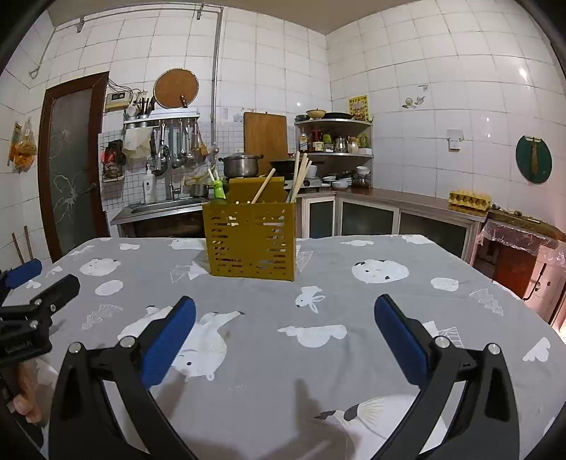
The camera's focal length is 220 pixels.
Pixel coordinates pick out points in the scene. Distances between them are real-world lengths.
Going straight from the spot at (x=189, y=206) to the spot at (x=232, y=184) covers 81 centimeters.
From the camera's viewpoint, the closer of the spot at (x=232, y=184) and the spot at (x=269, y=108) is the spot at (x=232, y=184).
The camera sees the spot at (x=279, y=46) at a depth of 163 centimeters.
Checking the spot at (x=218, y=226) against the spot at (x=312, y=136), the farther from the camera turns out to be the spot at (x=312, y=136).
